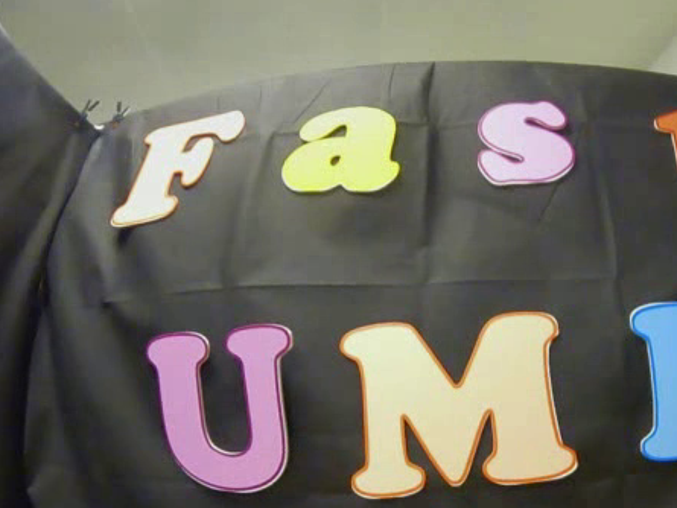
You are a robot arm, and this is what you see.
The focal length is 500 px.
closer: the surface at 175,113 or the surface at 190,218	the surface at 190,218
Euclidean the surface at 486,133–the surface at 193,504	97.9 cm
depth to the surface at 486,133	93.2 cm
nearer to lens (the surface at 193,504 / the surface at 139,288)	the surface at 193,504
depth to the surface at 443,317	78.1 cm
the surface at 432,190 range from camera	88.7 cm
